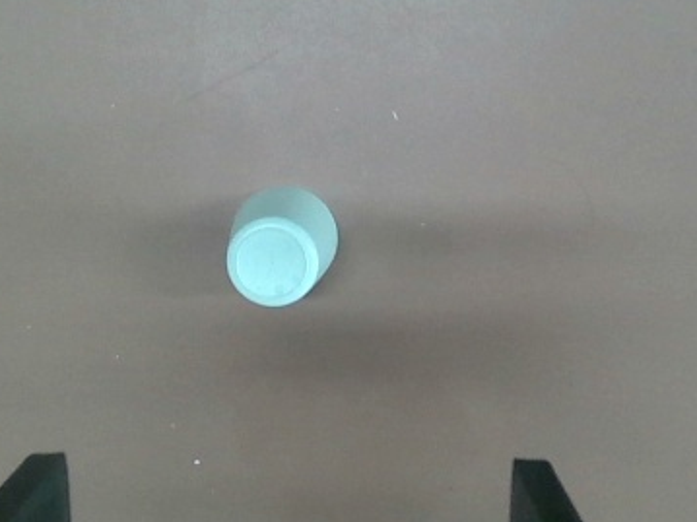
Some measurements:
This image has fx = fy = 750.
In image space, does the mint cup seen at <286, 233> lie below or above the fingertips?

Above.

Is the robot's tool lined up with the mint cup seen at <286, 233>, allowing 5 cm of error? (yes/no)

Yes.

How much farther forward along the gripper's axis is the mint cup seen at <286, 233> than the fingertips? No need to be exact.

About 29 cm.

